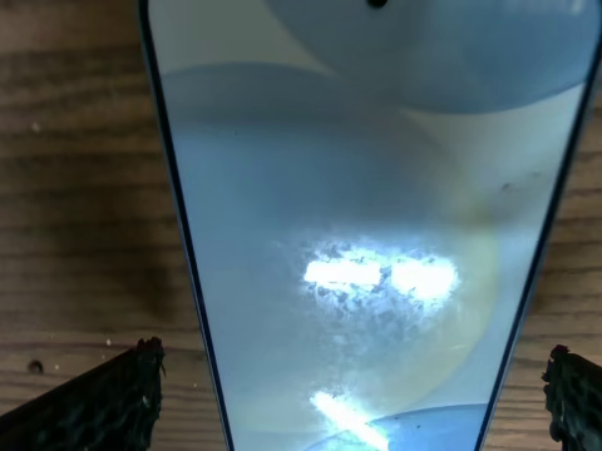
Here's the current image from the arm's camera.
Measured from the fingertips in the gripper frame, the phone at (370, 188) lies 3 mm right, 44 mm up and 4 mm forward.
